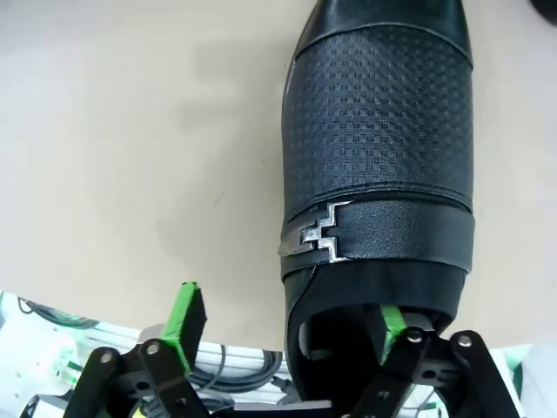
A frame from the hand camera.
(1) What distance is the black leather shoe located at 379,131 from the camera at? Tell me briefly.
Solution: Around 11.6 centimetres.
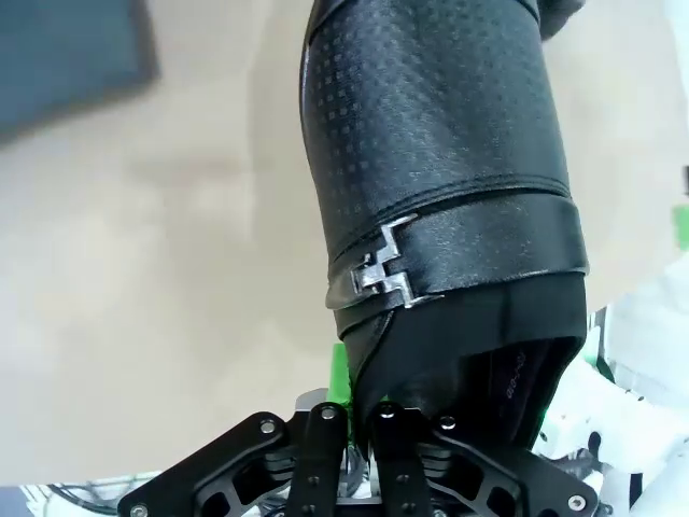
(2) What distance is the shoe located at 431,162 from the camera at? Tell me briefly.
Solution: Around 10.2 centimetres.
